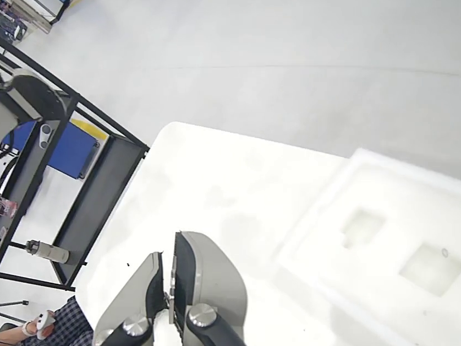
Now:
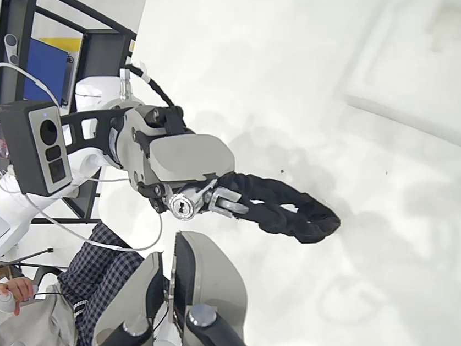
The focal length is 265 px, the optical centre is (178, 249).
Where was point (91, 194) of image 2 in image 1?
[79, 262]
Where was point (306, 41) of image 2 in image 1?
[260, 209]
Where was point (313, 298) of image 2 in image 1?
out of view
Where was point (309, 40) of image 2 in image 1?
[263, 209]
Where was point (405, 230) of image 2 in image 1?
out of view
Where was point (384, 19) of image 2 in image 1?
[311, 214]
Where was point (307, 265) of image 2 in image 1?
out of view
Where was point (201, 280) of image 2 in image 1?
moved
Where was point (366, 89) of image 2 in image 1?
[291, 263]
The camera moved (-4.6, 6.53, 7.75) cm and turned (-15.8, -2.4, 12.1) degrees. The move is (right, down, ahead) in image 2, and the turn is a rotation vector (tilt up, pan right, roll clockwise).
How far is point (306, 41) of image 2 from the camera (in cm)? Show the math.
In image 1: (260, 209)
Lens distortion: too large to triangulate
Depth by eye ≈ 36.2 cm
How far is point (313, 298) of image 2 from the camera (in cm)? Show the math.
In image 1: out of view, so can't triangulate
Depth by eye ≈ 39.0 cm
